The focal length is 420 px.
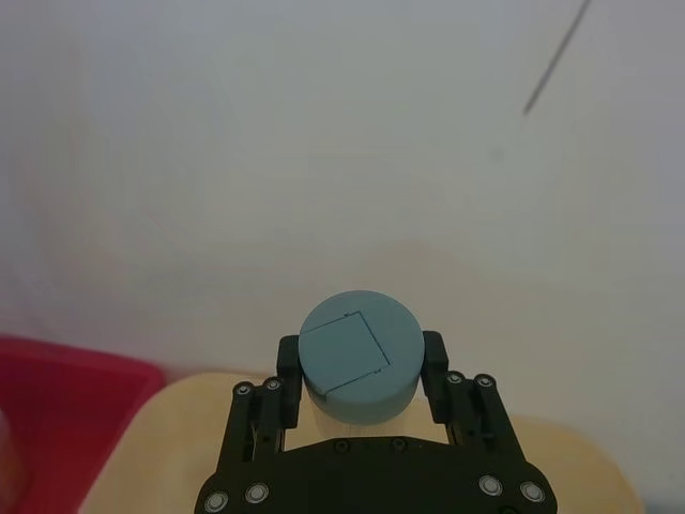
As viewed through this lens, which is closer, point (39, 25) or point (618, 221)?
point (39, 25)

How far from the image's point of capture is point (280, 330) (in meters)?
0.322

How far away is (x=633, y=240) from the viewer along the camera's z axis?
0.255 metres

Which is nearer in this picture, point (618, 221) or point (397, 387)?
point (397, 387)

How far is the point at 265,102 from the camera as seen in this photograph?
0.232 metres

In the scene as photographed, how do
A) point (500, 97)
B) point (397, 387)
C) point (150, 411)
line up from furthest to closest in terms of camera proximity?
point (150, 411) → point (500, 97) → point (397, 387)

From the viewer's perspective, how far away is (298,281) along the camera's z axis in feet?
0.975

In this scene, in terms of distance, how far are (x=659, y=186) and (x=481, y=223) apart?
9.9 centimetres

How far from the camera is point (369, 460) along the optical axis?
106 millimetres

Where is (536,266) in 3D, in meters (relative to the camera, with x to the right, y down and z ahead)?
(0.125, 0.006, 0.271)

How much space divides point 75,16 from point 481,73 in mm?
211

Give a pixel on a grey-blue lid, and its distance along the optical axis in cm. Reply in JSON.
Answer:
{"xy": [359, 359], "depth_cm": 15.9}

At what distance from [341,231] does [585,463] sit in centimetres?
26.2

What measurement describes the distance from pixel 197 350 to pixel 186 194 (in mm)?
138

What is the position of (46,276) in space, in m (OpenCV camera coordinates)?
(-0.222, 0.015, 0.310)

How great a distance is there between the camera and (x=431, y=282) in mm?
287

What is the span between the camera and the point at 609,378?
317 millimetres

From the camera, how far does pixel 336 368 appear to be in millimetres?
157
